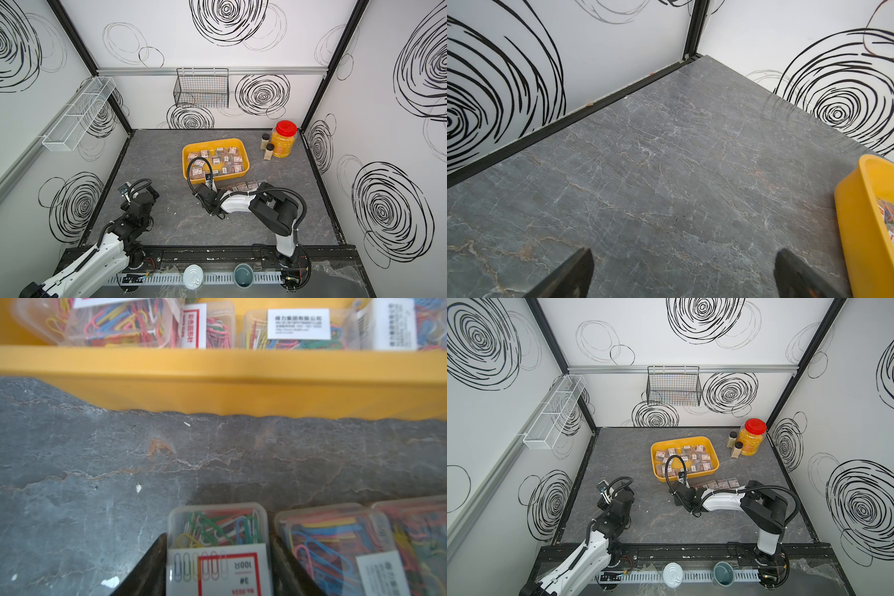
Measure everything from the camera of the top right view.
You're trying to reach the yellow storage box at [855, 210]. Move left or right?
Right

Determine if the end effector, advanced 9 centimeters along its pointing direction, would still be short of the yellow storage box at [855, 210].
Yes

